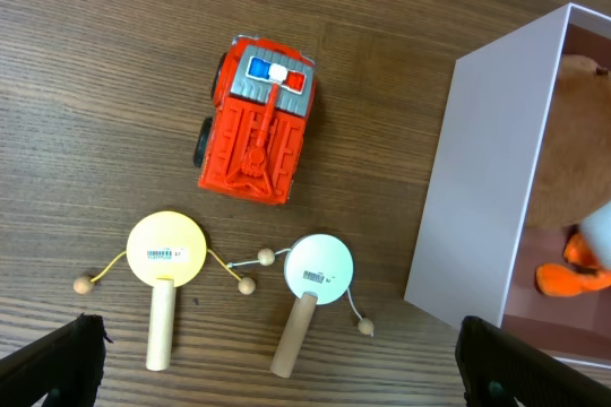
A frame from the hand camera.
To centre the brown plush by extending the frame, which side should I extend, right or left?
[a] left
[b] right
b

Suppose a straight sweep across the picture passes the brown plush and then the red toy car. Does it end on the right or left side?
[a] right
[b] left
b

